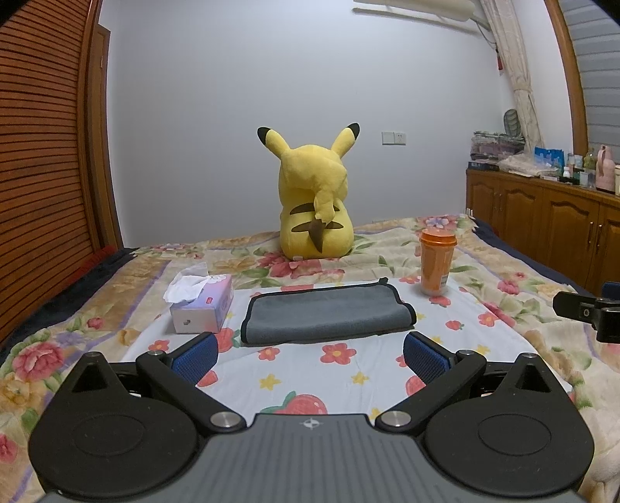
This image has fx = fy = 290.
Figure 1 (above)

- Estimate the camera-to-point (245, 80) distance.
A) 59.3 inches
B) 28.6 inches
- A
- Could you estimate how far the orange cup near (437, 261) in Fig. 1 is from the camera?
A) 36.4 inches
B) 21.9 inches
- B
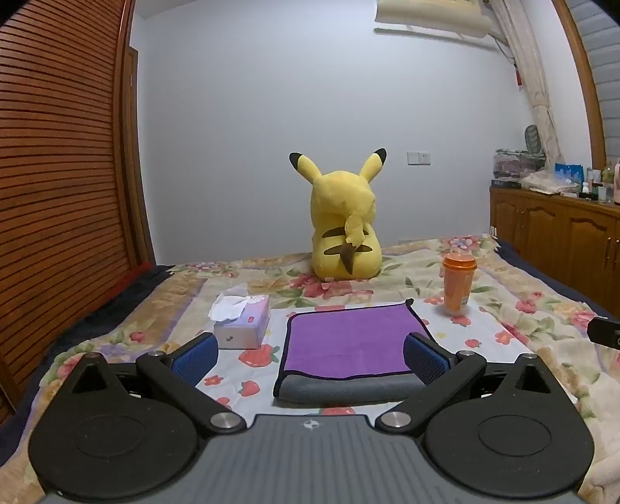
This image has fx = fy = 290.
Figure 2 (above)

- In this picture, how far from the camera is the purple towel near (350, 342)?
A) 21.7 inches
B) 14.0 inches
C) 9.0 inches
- A
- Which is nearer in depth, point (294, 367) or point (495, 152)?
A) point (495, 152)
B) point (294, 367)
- B
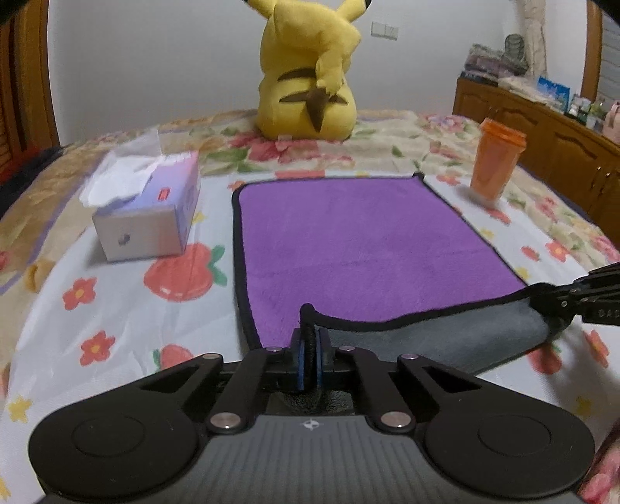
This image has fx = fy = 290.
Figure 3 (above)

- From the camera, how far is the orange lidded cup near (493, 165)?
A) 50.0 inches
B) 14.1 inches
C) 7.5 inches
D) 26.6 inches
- B
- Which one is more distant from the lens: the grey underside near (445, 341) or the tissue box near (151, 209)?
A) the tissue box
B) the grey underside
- A
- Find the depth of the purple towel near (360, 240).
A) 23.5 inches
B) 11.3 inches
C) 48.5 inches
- B
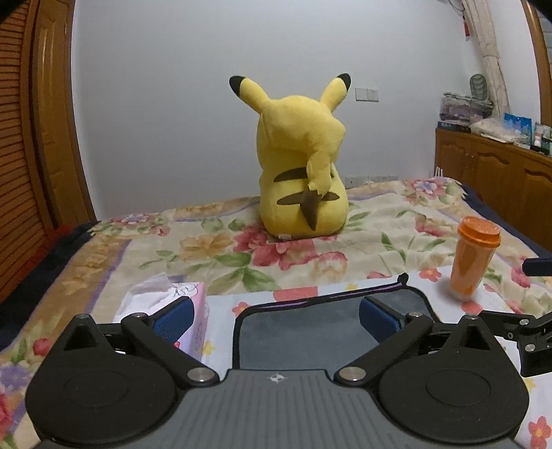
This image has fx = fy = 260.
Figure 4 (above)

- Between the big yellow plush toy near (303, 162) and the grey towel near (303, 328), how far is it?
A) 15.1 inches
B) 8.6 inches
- A
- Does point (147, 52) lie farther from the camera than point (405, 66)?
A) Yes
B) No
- B
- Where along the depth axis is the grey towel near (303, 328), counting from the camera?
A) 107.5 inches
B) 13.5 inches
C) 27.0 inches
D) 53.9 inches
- B
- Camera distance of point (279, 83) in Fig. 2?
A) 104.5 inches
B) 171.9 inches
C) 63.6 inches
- C
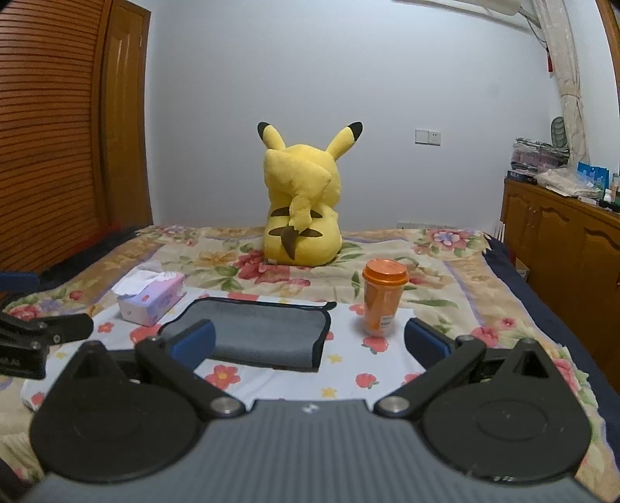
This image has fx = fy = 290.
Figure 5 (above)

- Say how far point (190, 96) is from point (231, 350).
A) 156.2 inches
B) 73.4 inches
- B
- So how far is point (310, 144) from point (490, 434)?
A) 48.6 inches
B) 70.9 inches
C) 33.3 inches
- B
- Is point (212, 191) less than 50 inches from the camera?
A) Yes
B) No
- B
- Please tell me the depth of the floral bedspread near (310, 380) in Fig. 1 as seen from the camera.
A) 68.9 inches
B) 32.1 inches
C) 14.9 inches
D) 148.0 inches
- C
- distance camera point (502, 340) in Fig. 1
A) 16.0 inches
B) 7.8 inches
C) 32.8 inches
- A
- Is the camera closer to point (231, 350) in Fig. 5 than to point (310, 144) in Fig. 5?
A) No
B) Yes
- B
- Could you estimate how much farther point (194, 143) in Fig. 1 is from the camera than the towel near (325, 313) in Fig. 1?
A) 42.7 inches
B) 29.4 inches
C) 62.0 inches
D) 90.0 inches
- A
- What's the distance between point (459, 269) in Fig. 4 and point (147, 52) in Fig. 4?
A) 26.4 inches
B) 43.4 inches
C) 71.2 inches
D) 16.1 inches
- C
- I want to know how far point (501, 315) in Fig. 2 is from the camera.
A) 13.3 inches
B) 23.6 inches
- B
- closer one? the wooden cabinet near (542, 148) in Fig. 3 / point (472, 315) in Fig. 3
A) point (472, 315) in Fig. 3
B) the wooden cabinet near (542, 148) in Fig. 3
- A
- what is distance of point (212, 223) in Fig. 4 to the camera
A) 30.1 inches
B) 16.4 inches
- A
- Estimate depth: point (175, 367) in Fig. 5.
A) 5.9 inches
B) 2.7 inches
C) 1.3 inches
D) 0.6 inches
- B
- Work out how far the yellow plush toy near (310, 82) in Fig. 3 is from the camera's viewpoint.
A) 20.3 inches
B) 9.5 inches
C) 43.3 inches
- A
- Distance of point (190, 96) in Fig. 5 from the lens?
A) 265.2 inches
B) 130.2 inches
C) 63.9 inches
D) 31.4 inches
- C
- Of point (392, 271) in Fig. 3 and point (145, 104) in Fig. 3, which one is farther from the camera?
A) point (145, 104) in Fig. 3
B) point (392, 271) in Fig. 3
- A
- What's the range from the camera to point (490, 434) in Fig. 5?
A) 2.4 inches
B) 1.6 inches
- B
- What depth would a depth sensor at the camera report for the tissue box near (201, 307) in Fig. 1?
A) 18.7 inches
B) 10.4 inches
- A
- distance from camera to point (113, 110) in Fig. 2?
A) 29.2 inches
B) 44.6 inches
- A
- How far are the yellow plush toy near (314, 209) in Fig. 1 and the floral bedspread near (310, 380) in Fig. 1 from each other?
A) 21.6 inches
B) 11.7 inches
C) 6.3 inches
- A
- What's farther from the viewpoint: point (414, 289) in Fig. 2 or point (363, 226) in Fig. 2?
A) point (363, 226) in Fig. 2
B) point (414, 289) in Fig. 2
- A
